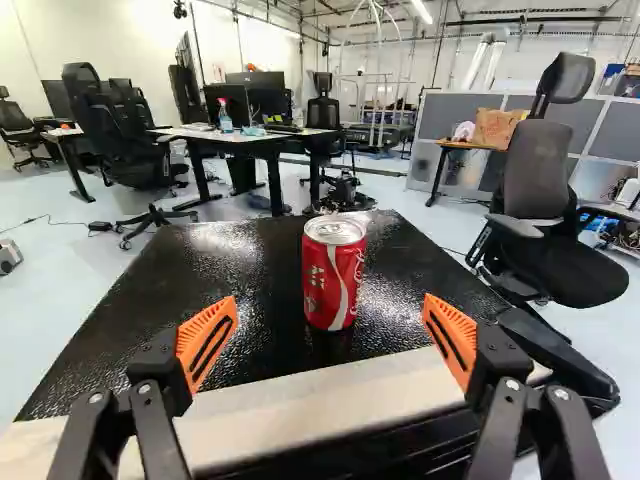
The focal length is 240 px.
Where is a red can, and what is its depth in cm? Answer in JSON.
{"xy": [326, 285], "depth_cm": 20.6}
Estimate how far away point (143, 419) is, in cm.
9.2
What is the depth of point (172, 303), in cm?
26.3
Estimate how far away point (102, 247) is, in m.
1.866
